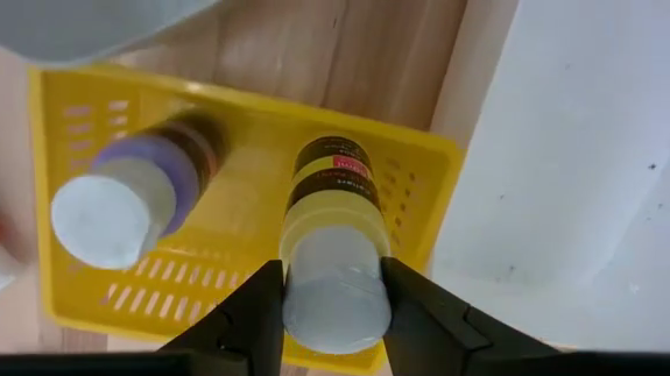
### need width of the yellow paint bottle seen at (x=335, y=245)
30 millimetres.

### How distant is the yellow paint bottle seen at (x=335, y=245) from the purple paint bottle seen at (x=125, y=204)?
54 millimetres.

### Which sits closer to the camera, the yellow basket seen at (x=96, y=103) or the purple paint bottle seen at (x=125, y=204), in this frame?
The purple paint bottle.

